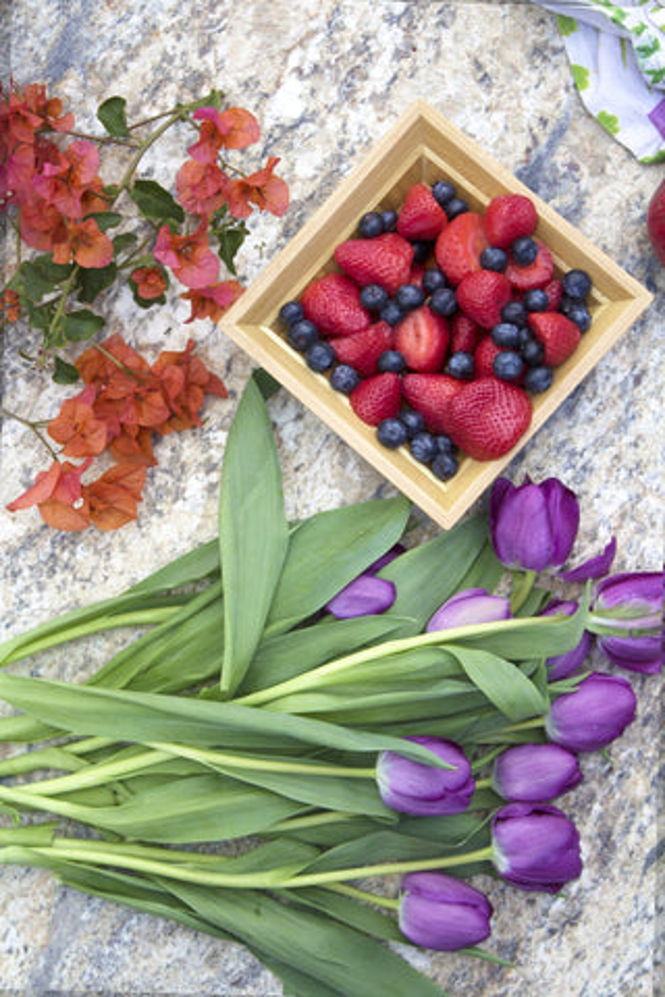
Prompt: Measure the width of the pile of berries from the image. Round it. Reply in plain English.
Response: Probably around 14 cm.

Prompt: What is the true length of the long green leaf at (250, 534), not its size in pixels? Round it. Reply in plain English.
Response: 16 cm end to end.

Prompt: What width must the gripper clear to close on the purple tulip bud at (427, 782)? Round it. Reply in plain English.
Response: 4 cm or so.

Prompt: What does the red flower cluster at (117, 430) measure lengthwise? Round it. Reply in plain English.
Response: About 12 cm.

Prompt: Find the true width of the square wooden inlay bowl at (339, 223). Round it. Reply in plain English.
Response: It measures about 16 cm.

